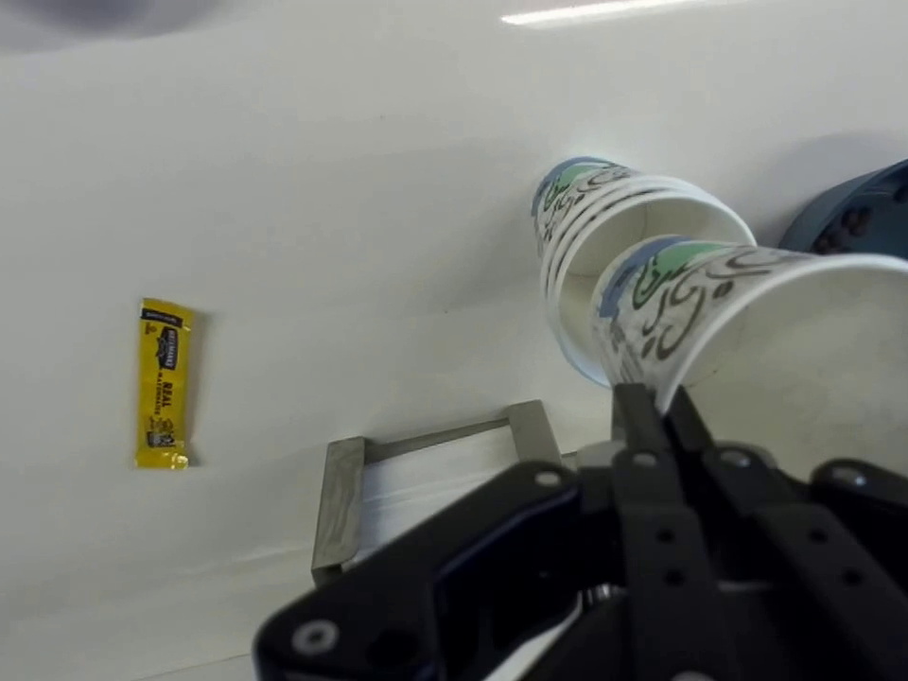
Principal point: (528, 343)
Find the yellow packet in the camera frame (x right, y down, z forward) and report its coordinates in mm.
(-201, -2, 382)

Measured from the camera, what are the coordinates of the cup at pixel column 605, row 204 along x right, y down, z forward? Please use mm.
(27, -50, 243)

